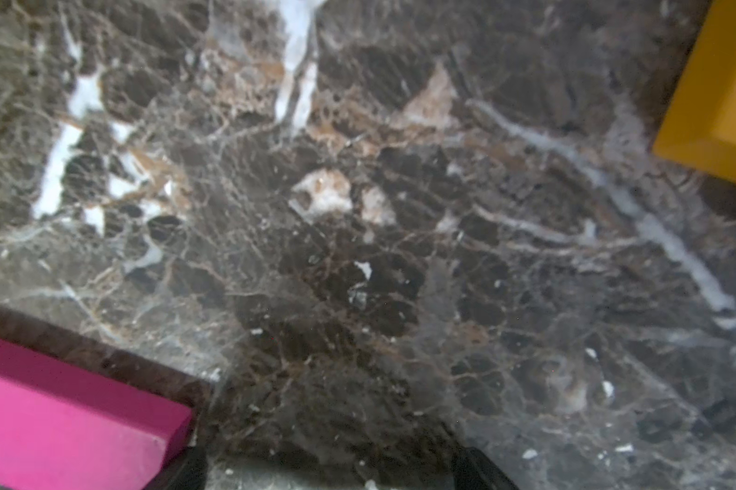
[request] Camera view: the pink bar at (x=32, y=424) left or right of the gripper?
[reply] Left
